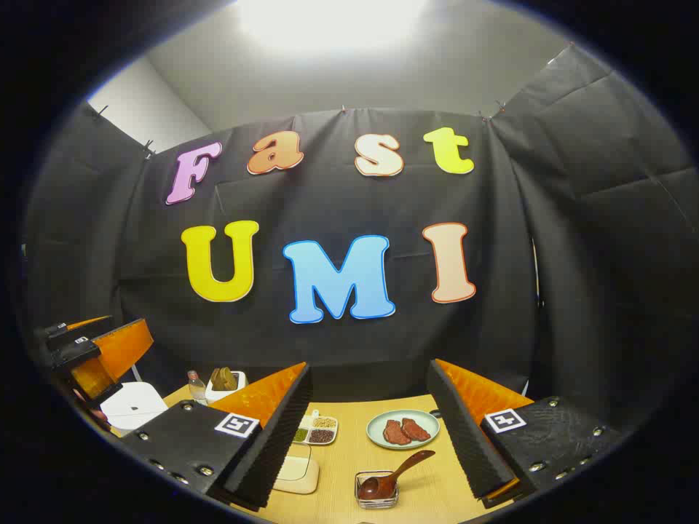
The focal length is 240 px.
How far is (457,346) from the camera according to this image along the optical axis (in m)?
0.723

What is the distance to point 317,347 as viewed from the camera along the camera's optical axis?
0.737 meters

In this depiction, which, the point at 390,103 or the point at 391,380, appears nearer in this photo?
the point at 391,380

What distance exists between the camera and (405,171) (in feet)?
2.687

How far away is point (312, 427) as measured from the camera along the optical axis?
530mm

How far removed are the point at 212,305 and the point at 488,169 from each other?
127.6 cm

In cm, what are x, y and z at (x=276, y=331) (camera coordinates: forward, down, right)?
(74.6, 26.9, -25.6)

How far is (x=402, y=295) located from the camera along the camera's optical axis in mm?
756

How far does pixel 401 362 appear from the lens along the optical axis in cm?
72.4

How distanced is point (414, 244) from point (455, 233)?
0.165 meters

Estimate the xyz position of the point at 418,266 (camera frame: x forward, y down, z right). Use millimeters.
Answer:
(768, 15, 233)

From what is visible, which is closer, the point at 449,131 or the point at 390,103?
the point at 449,131

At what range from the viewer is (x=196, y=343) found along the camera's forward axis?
73.2cm

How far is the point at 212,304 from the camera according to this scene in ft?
2.483

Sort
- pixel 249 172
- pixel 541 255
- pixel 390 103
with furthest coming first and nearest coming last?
pixel 390 103 > pixel 249 172 > pixel 541 255

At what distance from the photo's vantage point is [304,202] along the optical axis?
0.803 meters

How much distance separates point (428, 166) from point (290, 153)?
1.830ft

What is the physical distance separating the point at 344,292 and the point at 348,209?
324 millimetres

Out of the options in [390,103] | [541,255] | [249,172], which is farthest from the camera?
[390,103]

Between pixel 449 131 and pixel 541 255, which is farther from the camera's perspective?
pixel 449 131

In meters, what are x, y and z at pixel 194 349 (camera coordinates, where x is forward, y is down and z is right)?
(0.728, 0.391, -0.634)

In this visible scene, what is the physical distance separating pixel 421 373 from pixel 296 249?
662 mm

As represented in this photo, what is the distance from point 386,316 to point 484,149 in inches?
36.90
